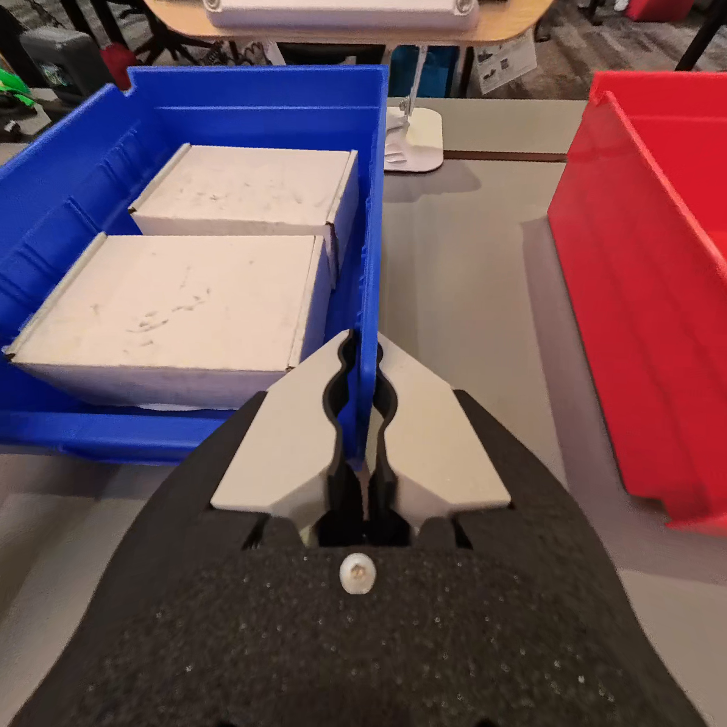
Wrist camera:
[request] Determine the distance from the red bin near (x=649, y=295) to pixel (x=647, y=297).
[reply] approximately 2mm
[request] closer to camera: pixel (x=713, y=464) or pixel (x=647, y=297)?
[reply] pixel (x=713, y=464)
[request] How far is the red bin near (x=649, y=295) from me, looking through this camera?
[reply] approximately 158mm
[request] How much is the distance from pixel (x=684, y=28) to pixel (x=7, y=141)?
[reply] approximately 4633mm
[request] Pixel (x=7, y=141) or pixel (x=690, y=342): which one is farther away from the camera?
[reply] pixel (x=7, y=141)
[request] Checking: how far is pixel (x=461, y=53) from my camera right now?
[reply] approximately 1952mm
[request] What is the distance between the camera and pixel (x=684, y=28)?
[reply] approximately 2589mm
